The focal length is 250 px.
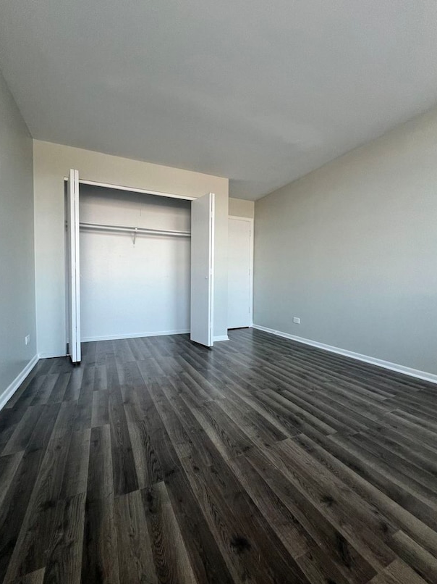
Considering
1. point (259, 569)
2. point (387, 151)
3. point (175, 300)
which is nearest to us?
point (259, 569)

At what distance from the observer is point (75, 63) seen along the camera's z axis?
2.06 meters

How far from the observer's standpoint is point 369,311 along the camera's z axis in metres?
3.33

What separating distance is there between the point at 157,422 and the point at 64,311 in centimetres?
239

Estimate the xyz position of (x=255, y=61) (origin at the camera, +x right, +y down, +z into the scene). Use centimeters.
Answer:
(30, -188, 204)

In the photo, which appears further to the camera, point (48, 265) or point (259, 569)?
point (48, 265)

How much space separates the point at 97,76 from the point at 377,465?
3.63 m

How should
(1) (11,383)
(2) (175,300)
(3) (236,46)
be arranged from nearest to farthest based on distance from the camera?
(3) (236,46) → (1) (11,383) → (2) (175,300)

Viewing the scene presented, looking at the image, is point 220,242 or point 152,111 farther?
point 220,242

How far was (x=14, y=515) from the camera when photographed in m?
1.11

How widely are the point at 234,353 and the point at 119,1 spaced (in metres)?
3.58

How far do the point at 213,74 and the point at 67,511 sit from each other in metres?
3.15

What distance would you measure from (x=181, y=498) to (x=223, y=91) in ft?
10.3

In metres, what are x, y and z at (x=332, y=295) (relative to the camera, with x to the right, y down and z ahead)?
(1.75, 0.05, 3.84)

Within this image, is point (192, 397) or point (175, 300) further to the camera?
point (175, 300)

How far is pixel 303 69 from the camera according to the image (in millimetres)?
2125

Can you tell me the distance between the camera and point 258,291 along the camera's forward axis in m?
5.50

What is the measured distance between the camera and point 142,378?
2706 mm

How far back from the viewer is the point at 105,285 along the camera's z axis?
171 inches

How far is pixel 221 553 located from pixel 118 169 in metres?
4.19

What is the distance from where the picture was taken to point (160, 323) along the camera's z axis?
483 cm

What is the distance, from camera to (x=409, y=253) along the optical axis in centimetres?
290

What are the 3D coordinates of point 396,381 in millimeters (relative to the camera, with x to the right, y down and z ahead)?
(1937, 971, 2727)
